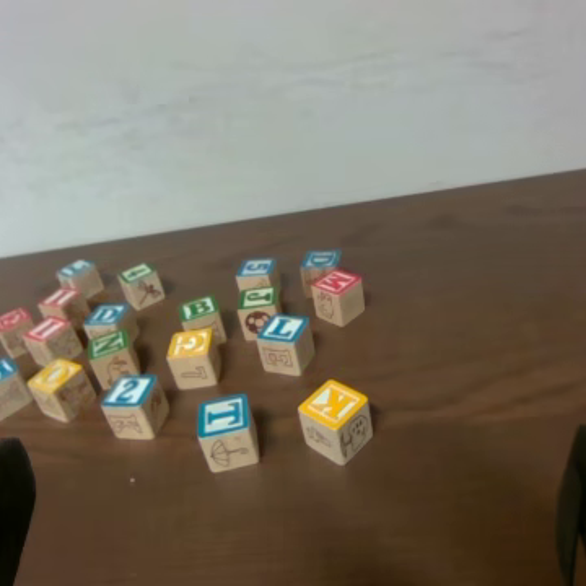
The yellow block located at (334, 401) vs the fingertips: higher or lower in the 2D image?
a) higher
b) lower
a)
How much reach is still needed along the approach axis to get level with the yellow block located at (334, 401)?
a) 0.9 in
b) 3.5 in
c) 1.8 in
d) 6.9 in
d)
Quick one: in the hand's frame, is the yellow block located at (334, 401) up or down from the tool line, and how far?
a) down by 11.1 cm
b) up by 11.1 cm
a)
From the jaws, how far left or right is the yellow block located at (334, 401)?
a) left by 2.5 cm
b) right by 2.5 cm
b)
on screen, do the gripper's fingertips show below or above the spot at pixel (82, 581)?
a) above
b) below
a)
